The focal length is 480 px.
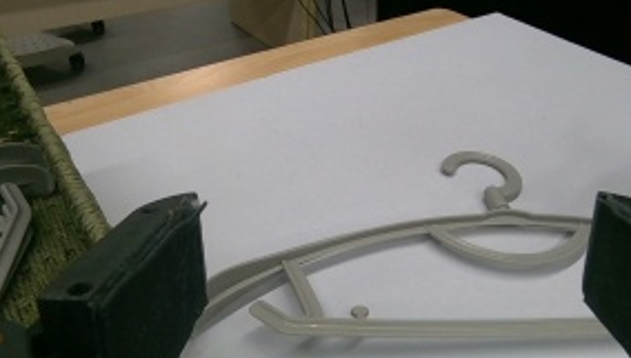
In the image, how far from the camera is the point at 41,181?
0.338 metres

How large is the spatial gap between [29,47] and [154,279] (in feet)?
6.149

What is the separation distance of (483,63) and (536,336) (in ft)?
1.227

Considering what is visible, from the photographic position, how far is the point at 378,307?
28.4 cm

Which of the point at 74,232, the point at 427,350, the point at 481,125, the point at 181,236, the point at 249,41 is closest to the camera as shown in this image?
the point at 181,236

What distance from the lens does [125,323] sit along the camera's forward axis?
6.9cm

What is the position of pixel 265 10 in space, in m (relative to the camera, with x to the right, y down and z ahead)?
(-0.191, -0.660, 1.914)

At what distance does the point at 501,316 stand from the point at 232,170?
0.225m

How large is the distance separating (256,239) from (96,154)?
16.3cm

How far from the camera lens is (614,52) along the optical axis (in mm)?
994

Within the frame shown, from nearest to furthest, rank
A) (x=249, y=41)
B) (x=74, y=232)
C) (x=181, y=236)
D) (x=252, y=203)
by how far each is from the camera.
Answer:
(x=181, y=236) → (x=74, y=232) → (x=252, y=203) → (x=249, y=41)

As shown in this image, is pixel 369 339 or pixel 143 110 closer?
pixel 369 339

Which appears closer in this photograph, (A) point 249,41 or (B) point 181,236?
(B) point 181,236

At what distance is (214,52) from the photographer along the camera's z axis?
1928mm

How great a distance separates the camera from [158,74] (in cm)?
176.8

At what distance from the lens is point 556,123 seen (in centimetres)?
45.7

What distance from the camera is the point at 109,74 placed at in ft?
5.773

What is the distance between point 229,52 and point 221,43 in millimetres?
91

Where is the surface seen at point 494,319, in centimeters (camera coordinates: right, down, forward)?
(10.7, 8.3, 27.9)

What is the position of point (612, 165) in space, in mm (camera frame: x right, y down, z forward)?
(259, -12, 404)

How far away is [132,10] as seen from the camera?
140.2cm

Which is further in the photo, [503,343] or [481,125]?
[481,125]

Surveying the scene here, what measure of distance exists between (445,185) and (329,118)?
131 millimetres
